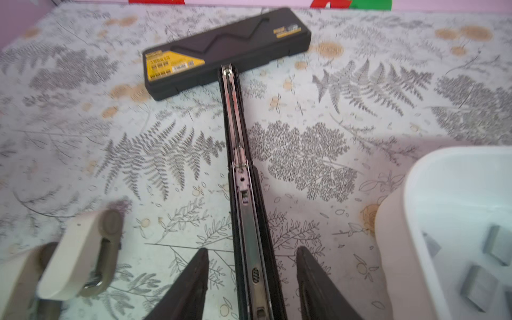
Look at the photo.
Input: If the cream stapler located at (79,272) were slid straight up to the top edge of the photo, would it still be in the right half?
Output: no
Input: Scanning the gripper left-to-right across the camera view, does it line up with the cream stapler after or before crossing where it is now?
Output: before
